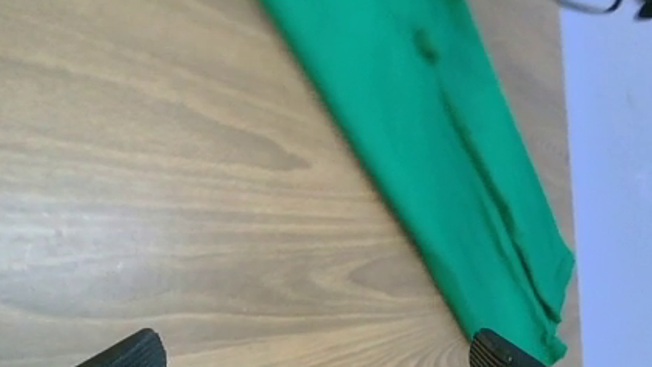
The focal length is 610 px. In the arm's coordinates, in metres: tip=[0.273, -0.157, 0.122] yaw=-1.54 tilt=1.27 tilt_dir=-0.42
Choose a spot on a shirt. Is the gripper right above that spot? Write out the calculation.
Shirt: pixel (413, 89)
Where the gripper would land: (57, 343)
Error right in the picture ≈ 0.250 m
Error up in the picture ≈ 0.184 m
Picture right, in the arm's axes = (cos(yaw), sin(yaw)) = (cos(-1.54), sin(-1.54)) = (0.031, -1.000)
Picture up, in the arm's axes = (-sin(yaw), cos(yaw)) = (1.000, 0.031)
Move = error right × picture right + error up × picture up = 0.250 × (0.031, -1.000) + 0.184 × (1.000, 0.031) = (0.192, -0.244) m
Target = tip + move = (0.273, -0.157) + (0.192, -0.244) = (0.465, -0.401) m
Distance to move = √(0.192² + (-0.244)²) = 0.310 m
Lined up (within 0.02 m)? 0.310 ≥ 0.02, so no
